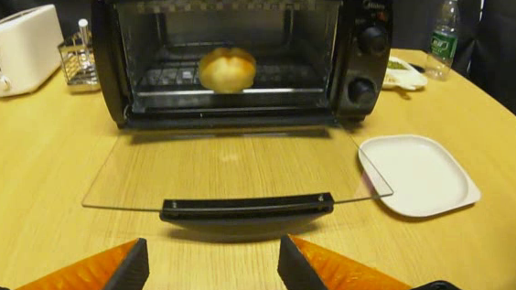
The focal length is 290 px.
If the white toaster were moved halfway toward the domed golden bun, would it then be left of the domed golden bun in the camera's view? yes
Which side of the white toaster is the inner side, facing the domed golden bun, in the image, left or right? right
